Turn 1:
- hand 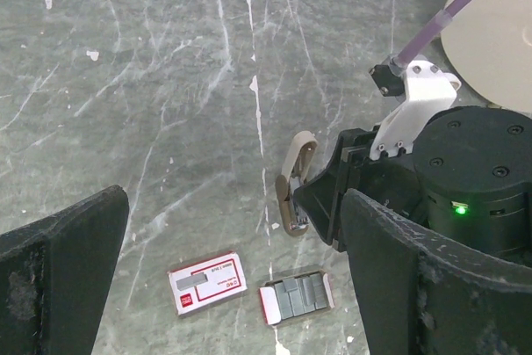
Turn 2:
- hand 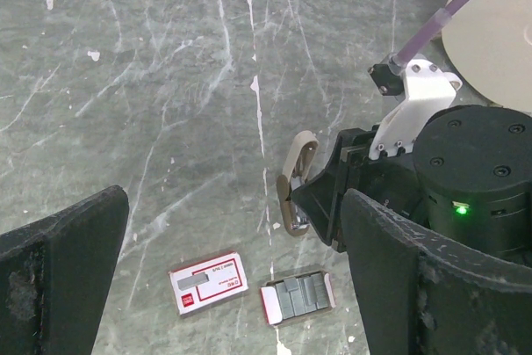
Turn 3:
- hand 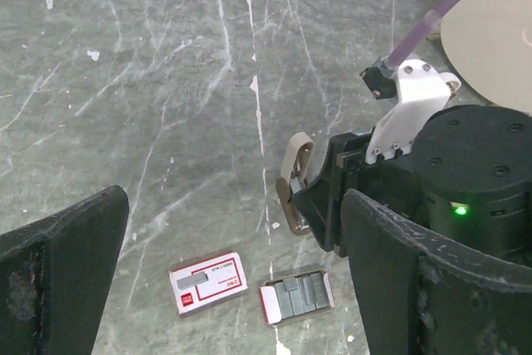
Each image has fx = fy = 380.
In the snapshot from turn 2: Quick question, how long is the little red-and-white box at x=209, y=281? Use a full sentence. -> End to end, the little red-and-white box at x=209, y=281 spans about 2.6 in.
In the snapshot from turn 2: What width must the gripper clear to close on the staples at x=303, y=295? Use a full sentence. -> To fit around the staples at x=303, y=295, the fingers should spread 1.6 in.
